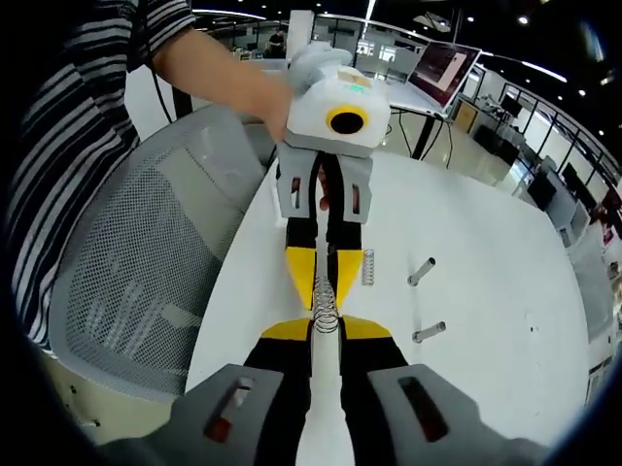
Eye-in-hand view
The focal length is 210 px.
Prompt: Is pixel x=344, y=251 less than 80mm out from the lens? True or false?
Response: false

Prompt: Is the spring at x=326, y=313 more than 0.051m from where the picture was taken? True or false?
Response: true

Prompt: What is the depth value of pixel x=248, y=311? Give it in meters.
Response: 0.225

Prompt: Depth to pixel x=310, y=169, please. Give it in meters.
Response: 0.158

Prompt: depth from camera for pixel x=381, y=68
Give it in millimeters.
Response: 3479

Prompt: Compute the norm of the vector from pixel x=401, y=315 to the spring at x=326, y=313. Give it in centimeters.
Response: 16.5

